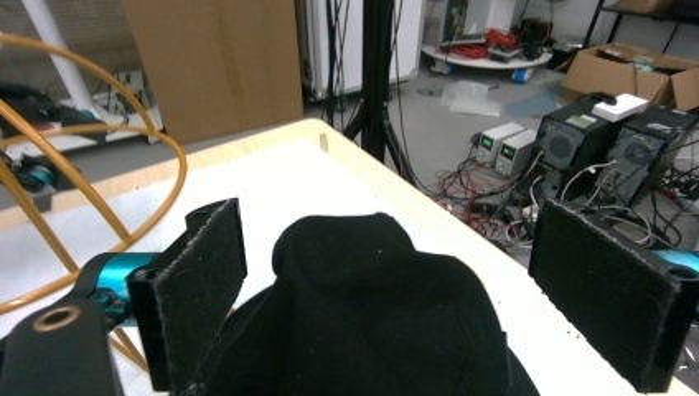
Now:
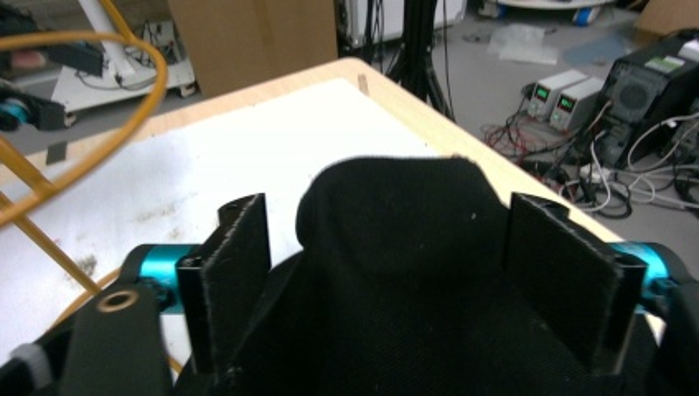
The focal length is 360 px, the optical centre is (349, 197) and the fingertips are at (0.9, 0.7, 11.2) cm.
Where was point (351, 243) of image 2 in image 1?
[306, 270]
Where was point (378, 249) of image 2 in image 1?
[322, 273]
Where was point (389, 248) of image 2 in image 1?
[329, 272]
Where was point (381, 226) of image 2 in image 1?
[324, 260]
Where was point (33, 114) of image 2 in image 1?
[54, 177]
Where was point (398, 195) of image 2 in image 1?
[336, 239]
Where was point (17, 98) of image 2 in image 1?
[42, 165]
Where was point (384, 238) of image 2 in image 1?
[326, 266]
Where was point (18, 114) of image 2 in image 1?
[44, 178]
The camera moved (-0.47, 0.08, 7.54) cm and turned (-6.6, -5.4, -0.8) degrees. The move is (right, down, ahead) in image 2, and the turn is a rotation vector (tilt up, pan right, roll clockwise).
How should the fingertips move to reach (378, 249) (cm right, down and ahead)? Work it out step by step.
Same point in image 1: (322, 273)
Lens distortion: small
Without the rotation = (322, 273) rotated by (6.6, 5.4, 0.8) degrees = (355, 230)
Parallax in x = 355 - 378 = -23 px
Pixels from centre = 355 - 349 = 6 px
Depth = (focal length × move right - pixels from centre × move ahead) / parallax = (360 × (-0.47) - 6 × 7.54) / (-23) = (-169.2 - 45.24) / (-23) = -214.44 / (-23) = 9.3 cm
Right of the camera = (x - centre x) × depth / focal length = (378 - 349) × 9.3 / 360 = 0.7 cm
Down from the camera = (y - centre y) × depth / focal length = (249 - 197) × 9.3 / 360 = 1.3 cm
Offset = (right, down, depth) - fingertips = (0.7, 1.3, 9.3) - (0.9, 0.7, 11.2) = (-0.2, 0.6, -1.9) cm
Would closing now pinch that exact spot? yes
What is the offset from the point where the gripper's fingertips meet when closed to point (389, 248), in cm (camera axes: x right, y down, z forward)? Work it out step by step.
Same point in image 1: (329, 272)
Lens distortion: small
Without the rotation = (329, 272) rotated by (6.6, 5.4, 0.8) degrees = (362, 229)
Parallax in x = 362 - 389 = -27 px
Pixels from centre = 362 - 349 = 13 px
Depth = (focal length × move right - pixels from centre × move ahead) / parallax = (360 × (-0.47) - 13 × 7.54) / (-27) = (-169.2 - 98.02) / (-27) = -267.22 / (-27) = 9.9 cm
Right of the camera = (x - centre x) × depth / focal length = (389 - 349) × 9.9 / 360 = 1.1 cm
Down from the camera = (y - centre y) × depth / focal length = (248 - 197) × 9.9 / 360 = 1.4 cm
Offset = (right, down, depth) - fingertips = (1.1, 1.4, 9.9) - (0.9, 0.7, 11.2) = (0.2, 0.7, -1.3) cm
Would closing now pinch that exact spot? yes
